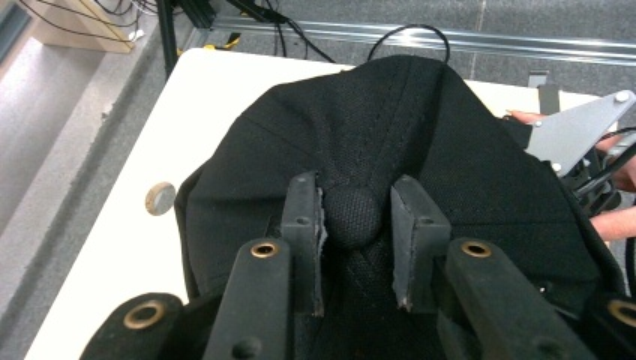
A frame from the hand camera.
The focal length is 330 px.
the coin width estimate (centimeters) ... 4.7
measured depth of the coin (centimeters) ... 45.2
